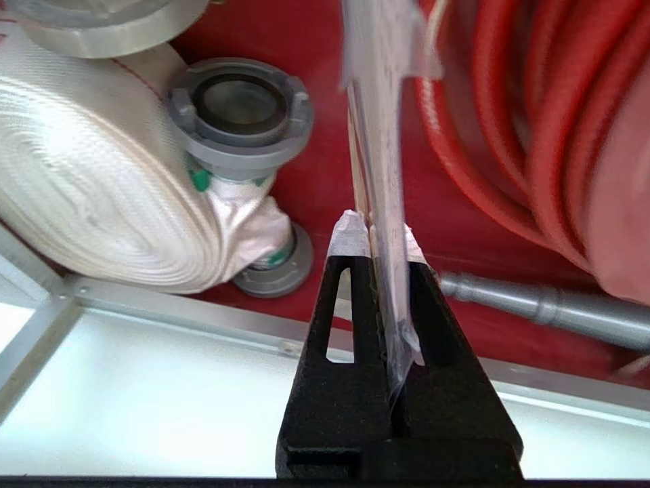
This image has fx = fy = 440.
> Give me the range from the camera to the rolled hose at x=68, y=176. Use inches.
Approximately 13.6 in.
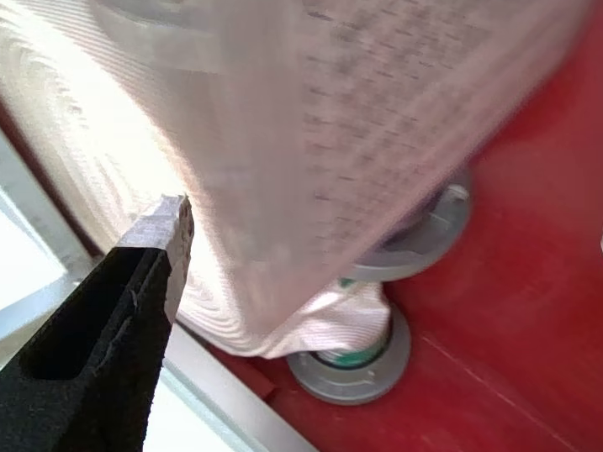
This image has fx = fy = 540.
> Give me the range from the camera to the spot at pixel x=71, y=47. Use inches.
Approximately 9.3 in.
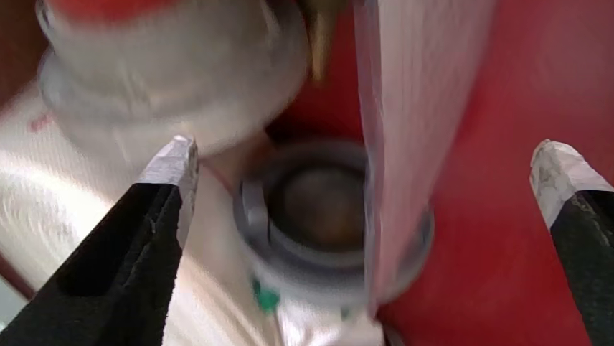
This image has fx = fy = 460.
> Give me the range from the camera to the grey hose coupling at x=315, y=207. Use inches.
Approximately 10.1 in.
